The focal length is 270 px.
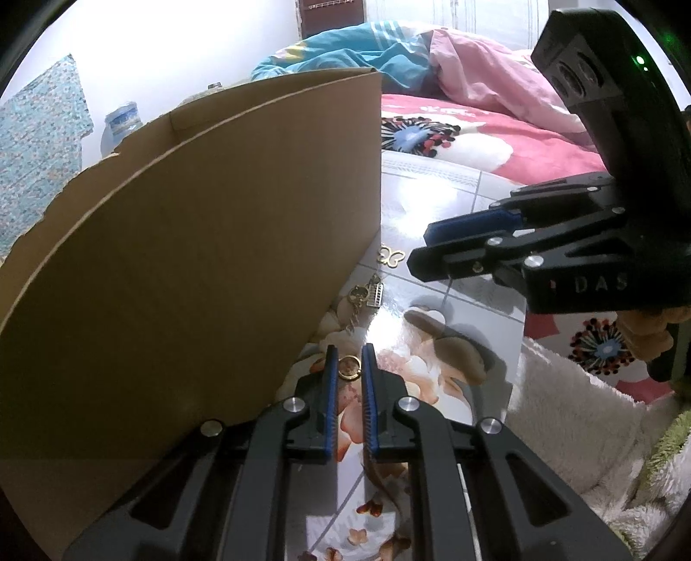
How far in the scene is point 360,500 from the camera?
85 millimetres

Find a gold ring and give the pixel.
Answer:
(349, 368)

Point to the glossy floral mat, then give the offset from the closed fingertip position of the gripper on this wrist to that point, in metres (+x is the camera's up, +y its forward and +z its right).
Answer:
(432, 302), offset (0.028, 0.017, 0.050)

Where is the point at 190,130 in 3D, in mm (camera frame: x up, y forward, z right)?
(152, 185, -147)

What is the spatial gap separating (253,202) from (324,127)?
41 mm

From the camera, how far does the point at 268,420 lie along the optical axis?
6.9cm

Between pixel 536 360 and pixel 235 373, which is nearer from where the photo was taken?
pixel 235 373

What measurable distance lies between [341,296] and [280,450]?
10.6 cm

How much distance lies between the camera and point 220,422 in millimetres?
66

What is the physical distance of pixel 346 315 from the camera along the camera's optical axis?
5.78 inches

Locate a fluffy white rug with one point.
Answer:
(562,410)

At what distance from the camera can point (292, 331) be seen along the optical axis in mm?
115

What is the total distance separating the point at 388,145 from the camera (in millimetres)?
267

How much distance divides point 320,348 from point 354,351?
18mm

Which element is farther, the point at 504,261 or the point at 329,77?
the point at 329,77

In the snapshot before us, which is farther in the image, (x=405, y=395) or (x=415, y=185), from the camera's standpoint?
(x=415, y=185)

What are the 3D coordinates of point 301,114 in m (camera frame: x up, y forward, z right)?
(0.054, 0.067, -0.013)

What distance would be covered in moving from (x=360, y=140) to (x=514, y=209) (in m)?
0.091

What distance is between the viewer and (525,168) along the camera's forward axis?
209 mm

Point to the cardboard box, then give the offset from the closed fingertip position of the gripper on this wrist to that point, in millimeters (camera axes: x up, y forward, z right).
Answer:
(194,259), offset (42, -77, -34)

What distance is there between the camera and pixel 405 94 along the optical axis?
1.481ft
